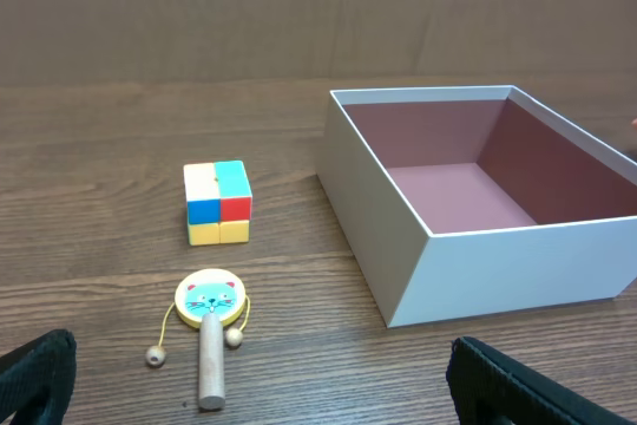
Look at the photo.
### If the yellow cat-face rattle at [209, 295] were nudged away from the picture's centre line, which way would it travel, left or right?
left

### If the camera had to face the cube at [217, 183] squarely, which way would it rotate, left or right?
left

